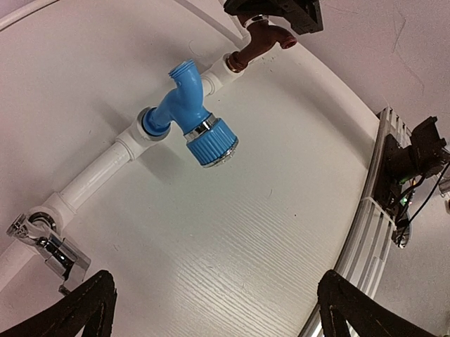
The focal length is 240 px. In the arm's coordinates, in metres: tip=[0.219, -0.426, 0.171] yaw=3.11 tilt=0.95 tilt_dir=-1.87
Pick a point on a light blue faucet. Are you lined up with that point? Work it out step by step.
Light blue faucet: pixel (190, 119)
Where the gripper would land if it went straight down: (166, 276)
Gap right in the picture ≈ -0.007 m (measured in the arm's xy plane; from this camera angle, the point appears right of the landing spot)
Gap up in the picture ≈ 0.117 m
Picture right, in the arm's axes = (cos(yaw), sin(yaw)) = (cos(3.11), sin(3.11)) = (-1.000, 0.032)
Picture up, in the arm's axes = (-sin(yaw), cos(yaw)) = (-0.032, -1.000)
Move = gap right × picture right + gap up × picture up = -0.007 × (-1.000, 0.032) + 0.117 × (-0.032, -1.000) = (0.003, -0.117) m
Target = tip + move = (0.219, -0.426) + (0.003, -0.117) = (0.222, -0.543) m
Distance to move = √(0.003² + (-0.117)²) = 0.117 m
Lined up (within 0.02 m)? 0.117 ≥ 0.02, so no
